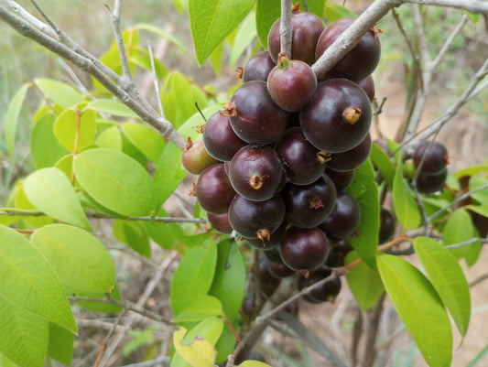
For my depth test, please say which of the green leaf at pixel (367, 213) and the fruit cluster at pixel (290, 150) is the farther object.
=> the green leaf
For my depth test, please say which of the dark purple fruit at pixel (337, 116) and the oval green leaf at pixel (446, 279) is the farther object.
=> the oval green leaf
For my depth test, please say which of pixel (194, 129) and pixel (8, 238) is the farther object.
=> pixel (194, 129)
what depth is pixel (129, 200) at
=> 187 millimeters
